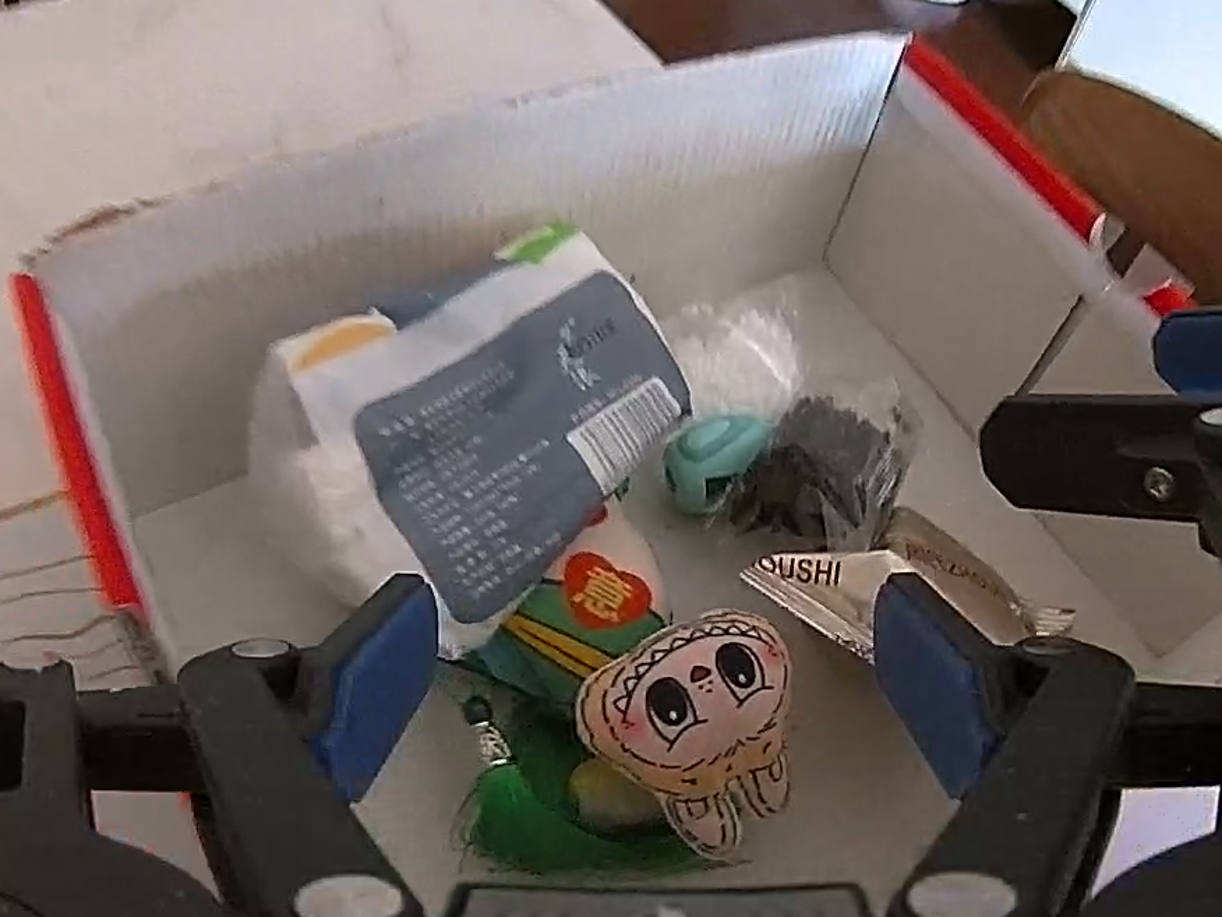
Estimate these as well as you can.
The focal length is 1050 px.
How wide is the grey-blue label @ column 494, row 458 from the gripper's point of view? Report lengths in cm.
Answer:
~5.0 cm
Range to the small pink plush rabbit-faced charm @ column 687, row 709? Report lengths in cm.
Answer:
~22.8 cm
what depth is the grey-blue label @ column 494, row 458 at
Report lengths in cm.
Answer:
~24.9 cm
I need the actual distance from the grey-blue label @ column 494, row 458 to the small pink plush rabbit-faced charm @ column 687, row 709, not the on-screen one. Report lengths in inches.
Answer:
~3.0 in
